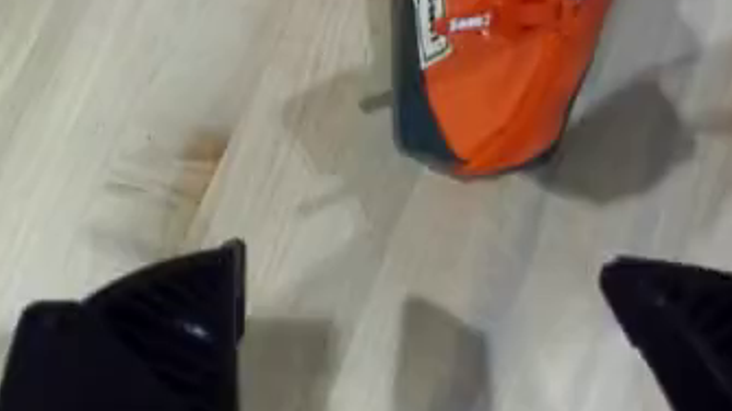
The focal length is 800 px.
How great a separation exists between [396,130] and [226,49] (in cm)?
9.4

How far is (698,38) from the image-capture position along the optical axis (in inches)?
17.97

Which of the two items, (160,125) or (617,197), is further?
(617,197)

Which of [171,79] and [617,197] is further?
[617,197]

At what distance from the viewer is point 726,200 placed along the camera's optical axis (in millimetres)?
440

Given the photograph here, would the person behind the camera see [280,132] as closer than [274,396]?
No

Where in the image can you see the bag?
(497, 22)

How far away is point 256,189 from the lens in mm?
382

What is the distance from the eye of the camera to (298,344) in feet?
1.220

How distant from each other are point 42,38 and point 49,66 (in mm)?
15

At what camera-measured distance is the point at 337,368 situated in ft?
1.227

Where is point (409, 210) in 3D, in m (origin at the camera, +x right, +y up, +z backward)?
(0.021, -0.003, -0.398)

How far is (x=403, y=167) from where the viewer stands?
0.402 metres

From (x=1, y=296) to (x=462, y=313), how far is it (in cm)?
21.8

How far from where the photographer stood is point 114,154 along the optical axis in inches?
14.55

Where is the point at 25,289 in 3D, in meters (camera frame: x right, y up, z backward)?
(-0.156, -0.039, -0.347)

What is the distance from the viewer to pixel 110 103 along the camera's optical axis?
0.374m

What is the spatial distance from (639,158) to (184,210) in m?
0.234
